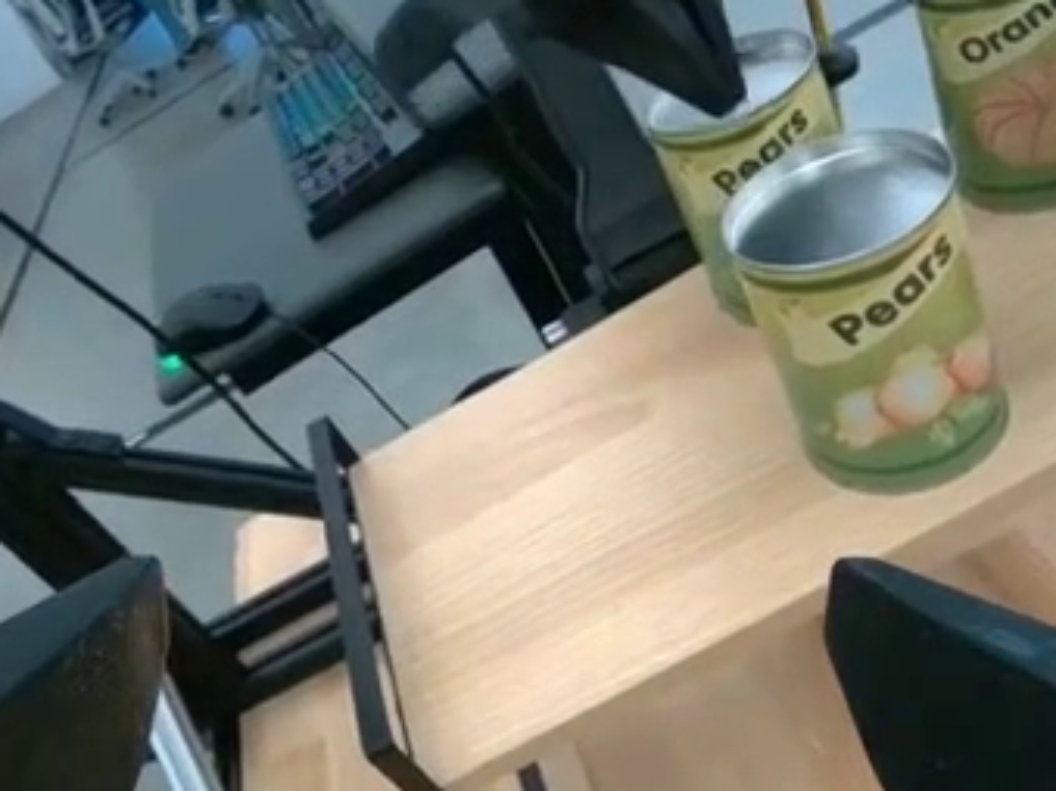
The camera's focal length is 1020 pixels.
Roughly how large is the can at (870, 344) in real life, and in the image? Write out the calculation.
Physical span ≈ 11.6 cm
Edges: (826, 141), (903, 491)
Span in pixels = √((903 − 826)² + (491 − 141)²) = 358 px
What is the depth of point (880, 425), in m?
0.319
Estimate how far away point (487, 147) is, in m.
0.881
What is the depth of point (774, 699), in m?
0.469
